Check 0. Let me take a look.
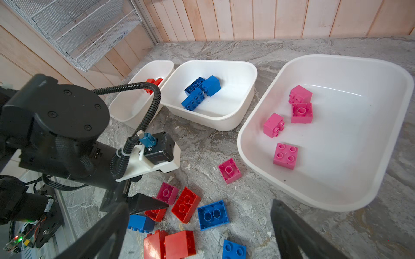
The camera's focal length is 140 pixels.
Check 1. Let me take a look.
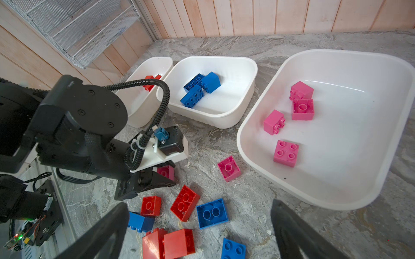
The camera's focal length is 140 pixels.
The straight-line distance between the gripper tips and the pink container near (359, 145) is 28.2 cm.
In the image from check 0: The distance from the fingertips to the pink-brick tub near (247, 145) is 18.6 cm.
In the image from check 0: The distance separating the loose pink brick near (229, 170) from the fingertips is 19.5 cm.
